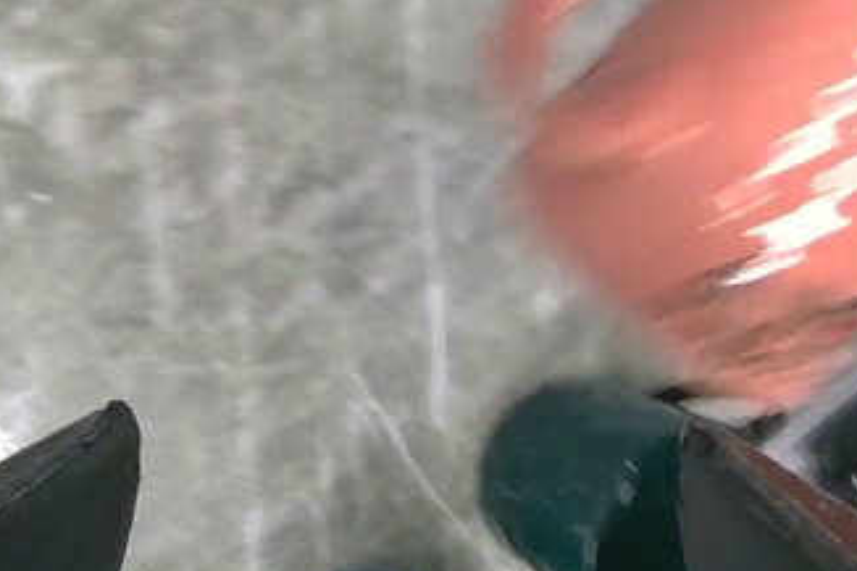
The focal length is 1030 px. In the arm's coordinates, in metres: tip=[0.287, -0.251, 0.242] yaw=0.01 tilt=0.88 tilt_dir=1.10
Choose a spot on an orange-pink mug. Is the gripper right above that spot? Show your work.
Orange-pink mug: at (758, 164)
Going straight down, the gripper lands at: (102, 289)
Error right in the image ≈ 0.043 m
Error up in the image ≈ 0.041 m
Image right, in the arm's axes = (cos(yaw), sin(yaw)) = (cos(0.01), sin(0.01)) = (1.000, 0.010)
Image up, in the arm's axes = (-sin(yaw), cos(yaw)) = (-0.010, 1.000)
Move = error right * image right + error up * image up = 0.043 * (1.000, 0.010) + 0.041 * (-0.010, 1.000) = (0.043, 0.041) m
Target = tip + move = (0.287, -0.251) + (0.043, 0.041) = (0.330, -0.210) m
Distance to move = sqrt(0.043^2 + 0.041^2) = 0.059 m
Lined up (within 0.02 m)? 0.059 >= 0.02, so no
